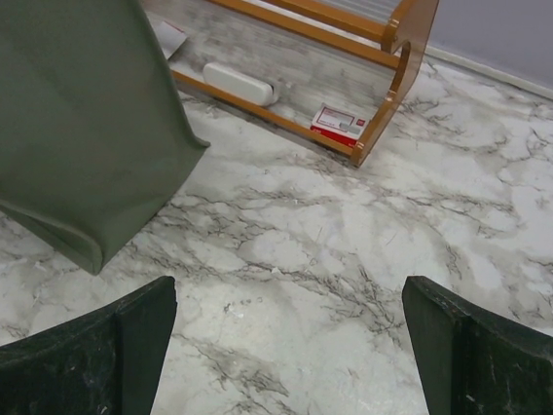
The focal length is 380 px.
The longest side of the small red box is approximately 0.07 metres.
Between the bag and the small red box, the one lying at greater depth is the small red box.
